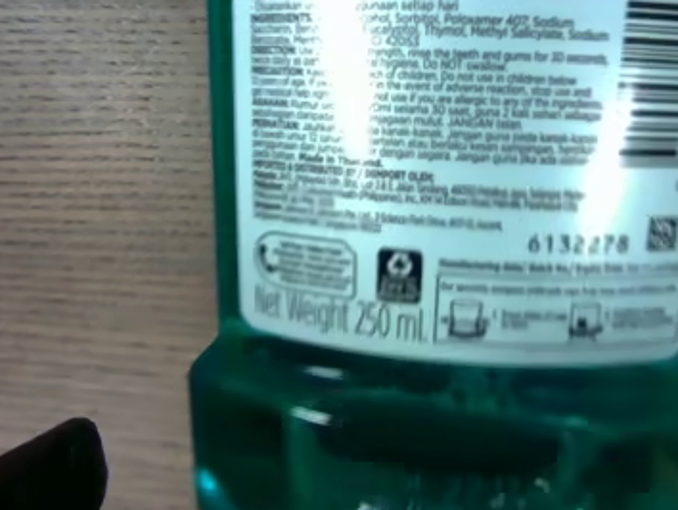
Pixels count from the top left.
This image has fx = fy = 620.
Right now, the mouthwash bottle located at (487, 33) is 6.3 cm from the gripper tips.
